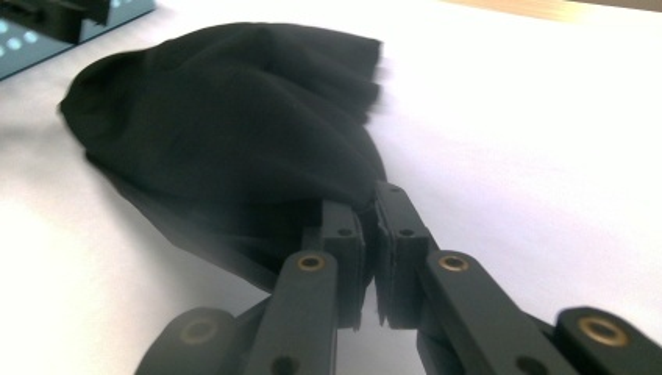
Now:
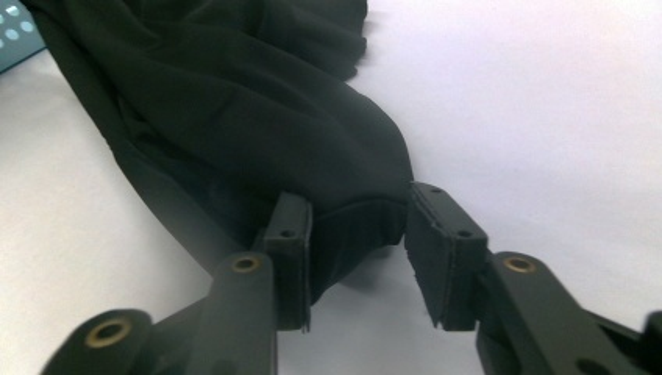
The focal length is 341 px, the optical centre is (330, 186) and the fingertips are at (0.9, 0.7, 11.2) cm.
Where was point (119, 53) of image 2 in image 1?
[140, 94]
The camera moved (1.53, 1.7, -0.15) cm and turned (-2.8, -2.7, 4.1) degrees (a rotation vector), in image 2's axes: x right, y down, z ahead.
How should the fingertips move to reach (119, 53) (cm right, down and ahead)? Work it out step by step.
Match in image 1: (140, 94)
Lens distortion: small
With the camera's turn undone = (140, 94) rotated by (2.8, 2.7, -4.1) degrees = (152, 92)
Shift in y = 92 - 53 = 39 px
Pixels from centre = 92 - 186 = -94 px
Depth = (focal length * move down - pixels from centre * move ahead) / shift = (341 * 1.7 - (-94) * (-0.15)) / 39 = (579.7 - 14.1) / 39 = 565.6 / 39 = 14.5 cm
Right of the camera = (x - centre x) * depth / focal length = (119 - 330) * 14.5 / 341 = -9.0 cm
Down from the camera = (y - centre y) * depth / focal length = (53 - 186) * 14.5 / 341 = -5.7 cm
From the fingertips = (right, down, depth) - fingertips = (-9.0, -5.7, 14.5) - (0.9, 0.7, 11.2) = (-9.9, -6.4, 3.3) cm
Between the fingers? no
